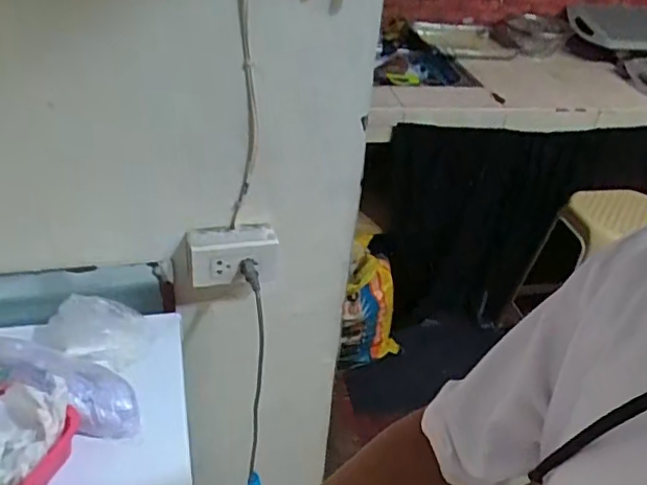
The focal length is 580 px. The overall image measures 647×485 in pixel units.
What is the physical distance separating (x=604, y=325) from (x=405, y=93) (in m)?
1.295

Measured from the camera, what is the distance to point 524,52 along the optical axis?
1.731 m

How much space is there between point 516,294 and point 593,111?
0.690 metres

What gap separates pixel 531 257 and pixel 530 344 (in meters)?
1.646

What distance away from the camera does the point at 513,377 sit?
0.350 metres

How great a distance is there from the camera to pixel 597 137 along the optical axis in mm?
1655

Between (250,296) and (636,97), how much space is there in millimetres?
1357

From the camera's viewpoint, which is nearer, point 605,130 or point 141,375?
point 141,375

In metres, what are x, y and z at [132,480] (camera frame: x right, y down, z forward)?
(-0.215, 0.268, 0.671)

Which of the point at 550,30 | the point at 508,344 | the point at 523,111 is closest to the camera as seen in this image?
the point at 508,344

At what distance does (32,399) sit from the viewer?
62.3 centimetres

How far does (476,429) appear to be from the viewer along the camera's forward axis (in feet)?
1.170

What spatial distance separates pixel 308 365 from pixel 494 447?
0.724 meters

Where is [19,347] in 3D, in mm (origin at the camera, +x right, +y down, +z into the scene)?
(-348, 121, 691)

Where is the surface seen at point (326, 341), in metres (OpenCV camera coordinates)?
(0.006, 0.178, 1.049)

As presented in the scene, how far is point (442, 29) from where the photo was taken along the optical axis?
6.202 feet

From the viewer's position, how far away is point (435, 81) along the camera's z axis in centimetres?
164.1

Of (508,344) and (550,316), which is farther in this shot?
(508,344)

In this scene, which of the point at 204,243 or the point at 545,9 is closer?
the point at 204,243

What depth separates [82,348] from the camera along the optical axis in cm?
74.2

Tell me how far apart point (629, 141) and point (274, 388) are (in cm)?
127.8

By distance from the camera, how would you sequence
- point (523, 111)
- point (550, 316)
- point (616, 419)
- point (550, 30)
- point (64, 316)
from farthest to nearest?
point (550, 30) > point (523, 111) > point (64, 316) > point (550, 316) > point (616, 419)

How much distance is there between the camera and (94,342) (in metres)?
0.749
